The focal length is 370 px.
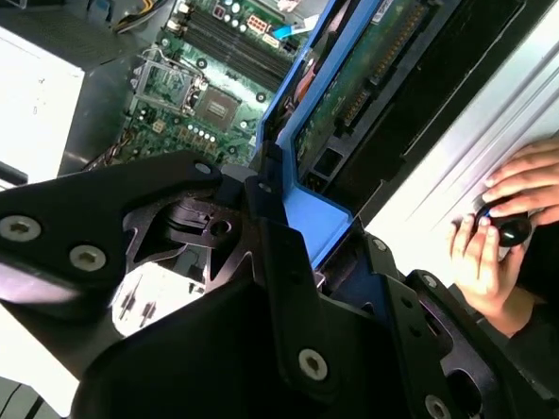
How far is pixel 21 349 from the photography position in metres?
0.064

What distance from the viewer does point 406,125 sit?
121 millimetres

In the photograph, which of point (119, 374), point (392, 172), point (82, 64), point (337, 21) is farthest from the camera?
point (82, 64)

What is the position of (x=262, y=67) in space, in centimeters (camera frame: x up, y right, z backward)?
(15.6, -1.9, -40.7)

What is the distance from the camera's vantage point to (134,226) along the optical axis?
8.9cm

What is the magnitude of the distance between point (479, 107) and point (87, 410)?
491mm

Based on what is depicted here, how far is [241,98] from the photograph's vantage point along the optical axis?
0.430m

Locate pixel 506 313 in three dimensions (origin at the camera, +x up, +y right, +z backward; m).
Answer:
(-0.166, 0.360, -0.589)

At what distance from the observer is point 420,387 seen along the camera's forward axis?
0.243ft

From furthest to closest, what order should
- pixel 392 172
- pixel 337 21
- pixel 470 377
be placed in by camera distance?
pixel 337 21 → pixel 392 172 → pixel 470 377

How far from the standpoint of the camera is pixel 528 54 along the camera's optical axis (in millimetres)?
406

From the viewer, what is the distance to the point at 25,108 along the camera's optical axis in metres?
0.300

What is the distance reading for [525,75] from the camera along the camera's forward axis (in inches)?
16.45

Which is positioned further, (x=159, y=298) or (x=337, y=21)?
(x=159, y=298)

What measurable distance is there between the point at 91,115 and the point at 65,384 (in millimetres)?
332

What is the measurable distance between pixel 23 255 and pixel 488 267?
0.532 meters

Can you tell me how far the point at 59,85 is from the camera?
0.289 meters

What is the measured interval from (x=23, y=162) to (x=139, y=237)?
0.303 meters

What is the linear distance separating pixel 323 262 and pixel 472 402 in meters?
0.062

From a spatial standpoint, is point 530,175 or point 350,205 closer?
point 350,205

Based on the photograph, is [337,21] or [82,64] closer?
[337,21]

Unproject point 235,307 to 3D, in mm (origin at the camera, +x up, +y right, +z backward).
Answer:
(-20, -9, -77)

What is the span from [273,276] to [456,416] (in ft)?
0.146
